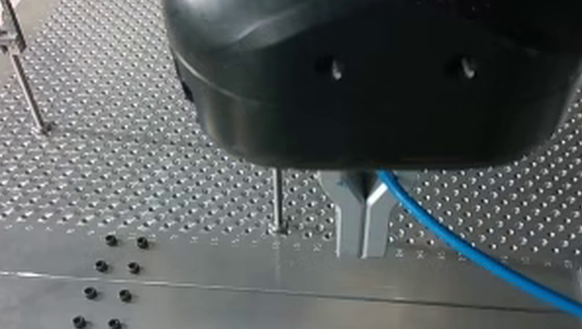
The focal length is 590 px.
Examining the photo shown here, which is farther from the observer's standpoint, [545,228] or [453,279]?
[545,228]

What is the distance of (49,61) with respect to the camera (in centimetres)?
78.9

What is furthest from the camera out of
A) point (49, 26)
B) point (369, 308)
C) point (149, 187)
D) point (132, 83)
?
point (49, 26)

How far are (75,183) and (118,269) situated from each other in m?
0.129

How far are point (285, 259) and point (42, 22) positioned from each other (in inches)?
20.86

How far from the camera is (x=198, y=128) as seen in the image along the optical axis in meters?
0.699

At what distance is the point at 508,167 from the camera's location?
0.652 metres

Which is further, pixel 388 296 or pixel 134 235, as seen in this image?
pixel 134 235

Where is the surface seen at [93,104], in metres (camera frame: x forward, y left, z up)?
(0.727, 0.235, 0.070)

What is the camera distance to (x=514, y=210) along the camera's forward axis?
60.6 centimetres

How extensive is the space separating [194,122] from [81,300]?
25.6 centimetres

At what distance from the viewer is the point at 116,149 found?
0.670m

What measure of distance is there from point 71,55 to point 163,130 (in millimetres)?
200

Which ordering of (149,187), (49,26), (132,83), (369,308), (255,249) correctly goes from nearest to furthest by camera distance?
(369,308) → (255,249) → (149,187) → (132,83) → (49,26)

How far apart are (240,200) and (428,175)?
20.5cm

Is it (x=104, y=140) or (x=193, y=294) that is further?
(x=104, y=140)

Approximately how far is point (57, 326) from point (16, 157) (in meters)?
0.230

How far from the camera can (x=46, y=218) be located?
60.0 centimetres

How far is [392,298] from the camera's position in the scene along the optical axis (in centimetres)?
52.9

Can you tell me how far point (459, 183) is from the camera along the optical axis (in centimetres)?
63.3

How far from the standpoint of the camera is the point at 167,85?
2.482 feet

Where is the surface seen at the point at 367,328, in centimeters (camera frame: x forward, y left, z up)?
(50.7, -6.6, -14.2)

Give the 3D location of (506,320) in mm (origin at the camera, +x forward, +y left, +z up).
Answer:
(512, -190, -137)
